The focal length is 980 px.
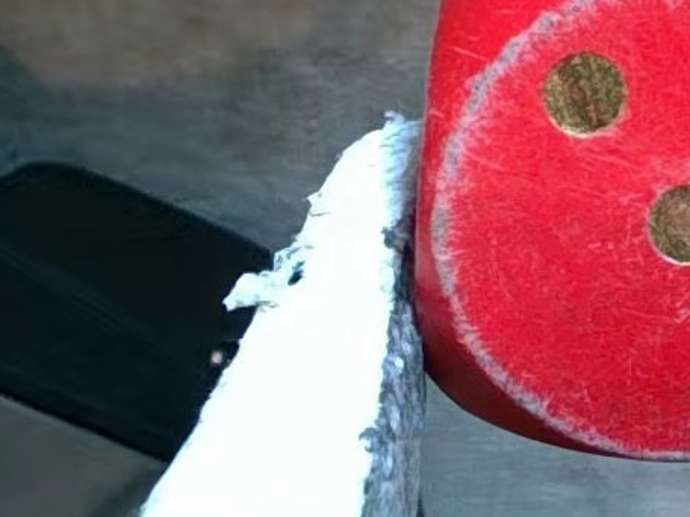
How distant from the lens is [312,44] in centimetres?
49.6

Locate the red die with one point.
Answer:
(683,206)

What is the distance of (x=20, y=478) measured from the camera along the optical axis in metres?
0.343

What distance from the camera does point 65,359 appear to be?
34.1 centimetres

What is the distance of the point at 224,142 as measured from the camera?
0.536m

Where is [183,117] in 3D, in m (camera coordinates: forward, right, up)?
(0.532, -0.081, 0.074)

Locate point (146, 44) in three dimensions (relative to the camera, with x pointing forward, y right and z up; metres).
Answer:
(0.513, -0.096, 0.108)

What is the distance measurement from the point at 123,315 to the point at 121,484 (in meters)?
0.058

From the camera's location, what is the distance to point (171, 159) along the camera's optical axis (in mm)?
548

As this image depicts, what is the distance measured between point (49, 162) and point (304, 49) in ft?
0.452

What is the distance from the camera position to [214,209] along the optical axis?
1.842ft

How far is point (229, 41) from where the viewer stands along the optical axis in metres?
0.504

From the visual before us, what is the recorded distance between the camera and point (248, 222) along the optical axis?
0.563 m
